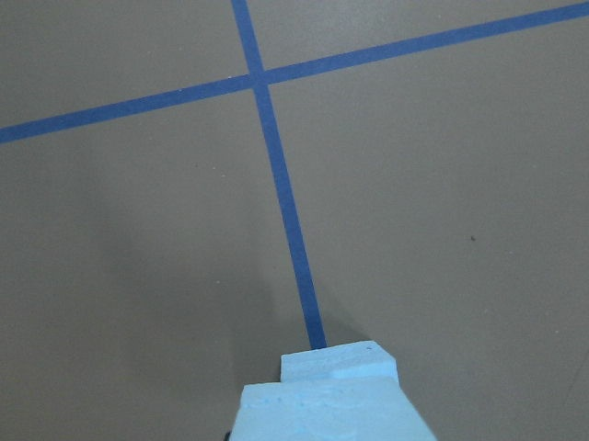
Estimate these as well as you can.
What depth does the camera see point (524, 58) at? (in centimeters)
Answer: 29.1 centimeters
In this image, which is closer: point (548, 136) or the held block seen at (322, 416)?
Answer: the held block seen at (322, 416)
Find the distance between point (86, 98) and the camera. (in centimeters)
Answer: 27.9 centimeters
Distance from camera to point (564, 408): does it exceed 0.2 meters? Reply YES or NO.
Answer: YES
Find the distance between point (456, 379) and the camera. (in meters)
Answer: 0.270 meters
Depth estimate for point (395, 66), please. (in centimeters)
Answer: 28.8 centimeters
